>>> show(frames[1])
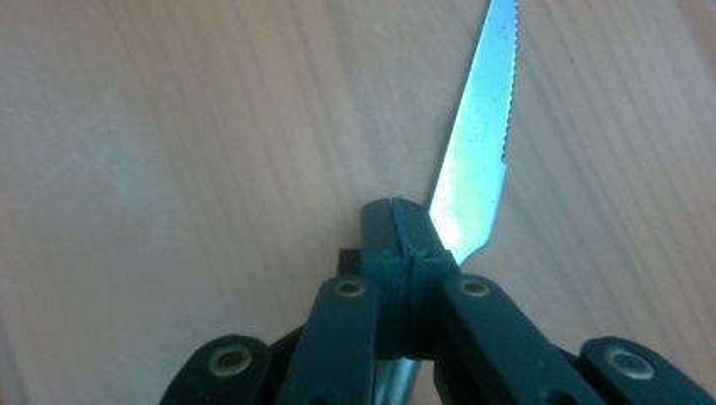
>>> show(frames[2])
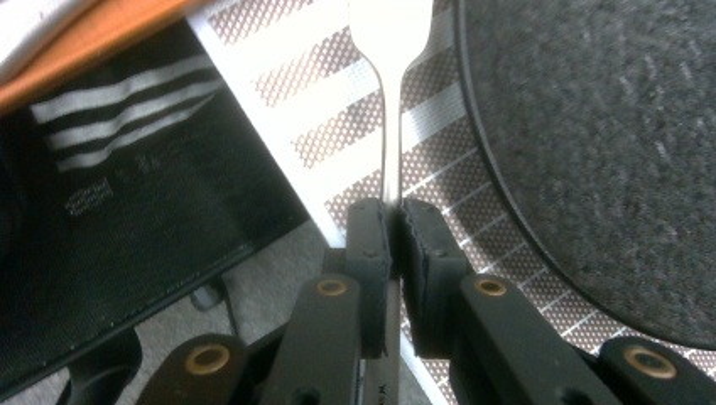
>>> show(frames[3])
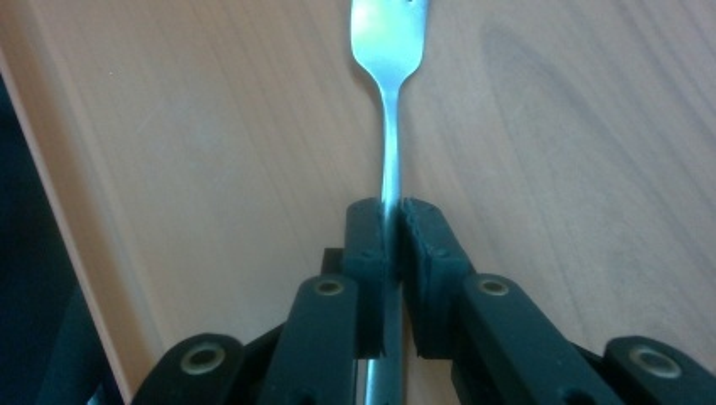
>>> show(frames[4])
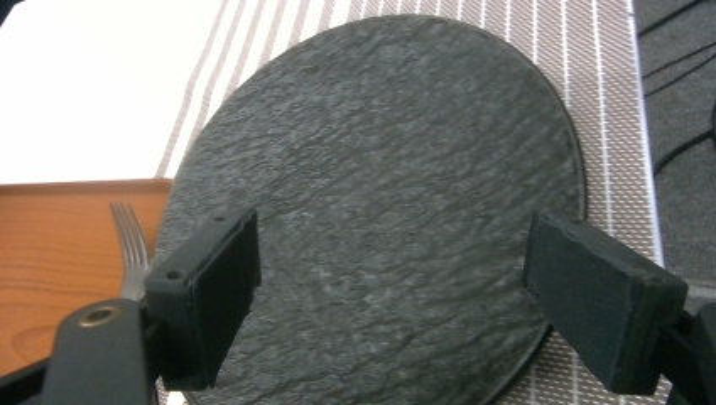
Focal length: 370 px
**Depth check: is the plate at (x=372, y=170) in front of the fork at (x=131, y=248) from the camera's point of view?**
yes

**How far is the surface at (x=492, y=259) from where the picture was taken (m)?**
0.133 metres

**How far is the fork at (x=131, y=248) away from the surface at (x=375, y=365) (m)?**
0.189 metres

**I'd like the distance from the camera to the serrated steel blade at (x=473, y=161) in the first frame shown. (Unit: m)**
0.117 metres

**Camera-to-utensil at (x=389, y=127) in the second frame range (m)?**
0.100 metres

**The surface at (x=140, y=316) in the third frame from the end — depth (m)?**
0.254 metres

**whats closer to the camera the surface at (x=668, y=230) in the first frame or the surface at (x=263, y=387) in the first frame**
the surface at (x=263, y=387) in the first frame

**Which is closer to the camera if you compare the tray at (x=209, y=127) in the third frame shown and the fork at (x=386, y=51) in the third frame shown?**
the fork

